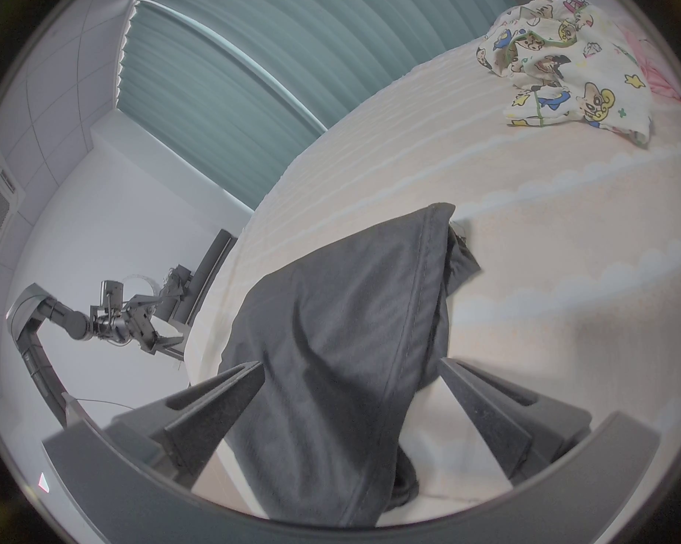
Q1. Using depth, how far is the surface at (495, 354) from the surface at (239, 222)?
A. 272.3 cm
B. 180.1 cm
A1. A

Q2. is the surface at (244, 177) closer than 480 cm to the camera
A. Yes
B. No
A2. A

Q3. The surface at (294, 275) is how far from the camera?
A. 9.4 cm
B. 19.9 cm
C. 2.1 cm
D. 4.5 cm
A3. B

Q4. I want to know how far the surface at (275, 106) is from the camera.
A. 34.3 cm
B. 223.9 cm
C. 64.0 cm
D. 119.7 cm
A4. D

